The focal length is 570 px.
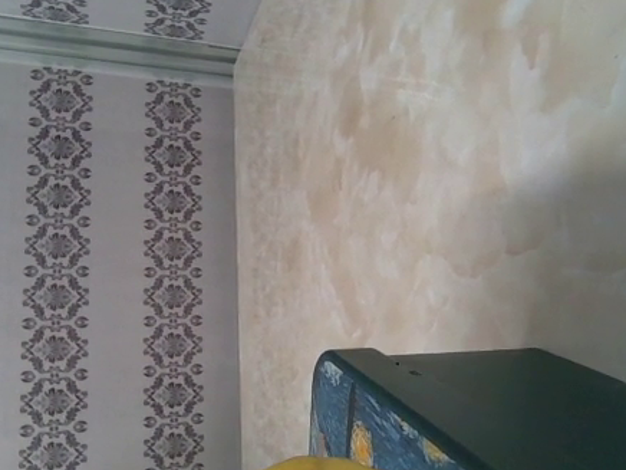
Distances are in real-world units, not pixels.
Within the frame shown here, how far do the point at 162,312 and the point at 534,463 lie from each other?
64.7 cm

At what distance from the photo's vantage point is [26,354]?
0.632 meters

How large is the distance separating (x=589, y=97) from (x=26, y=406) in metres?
0.649

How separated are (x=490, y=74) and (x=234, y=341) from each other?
0.554 meters

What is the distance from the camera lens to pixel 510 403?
118mm

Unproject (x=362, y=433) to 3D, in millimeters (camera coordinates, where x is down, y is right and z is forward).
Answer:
(46, 12, 129)

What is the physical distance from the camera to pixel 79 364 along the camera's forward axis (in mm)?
648

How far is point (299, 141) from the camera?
44.4 cm

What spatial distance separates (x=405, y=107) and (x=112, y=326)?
50.9 centimetres

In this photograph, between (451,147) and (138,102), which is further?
(138,102)

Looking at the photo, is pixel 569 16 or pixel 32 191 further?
pixel 32 191

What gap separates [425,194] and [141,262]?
20.02 inches

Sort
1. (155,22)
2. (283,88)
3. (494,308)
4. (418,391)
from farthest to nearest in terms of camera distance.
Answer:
1. (155,22)
2. (283,88)
3. (494,308)
4. (418,391)

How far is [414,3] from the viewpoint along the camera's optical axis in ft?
0.907

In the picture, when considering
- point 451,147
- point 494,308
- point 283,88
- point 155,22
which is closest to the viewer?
point 494,308

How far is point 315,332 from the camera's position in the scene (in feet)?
1.307

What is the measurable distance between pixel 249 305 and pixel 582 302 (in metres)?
0.464

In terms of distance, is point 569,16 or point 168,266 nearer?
point 569,16

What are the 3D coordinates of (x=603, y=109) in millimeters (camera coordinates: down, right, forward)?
(-36, 85, 165)

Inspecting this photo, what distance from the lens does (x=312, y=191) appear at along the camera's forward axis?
1.358 ft

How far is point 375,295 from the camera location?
30.7 cm

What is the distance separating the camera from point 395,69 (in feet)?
0.958

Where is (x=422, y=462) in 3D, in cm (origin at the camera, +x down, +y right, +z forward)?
(4.1, 2.0, 10.0)
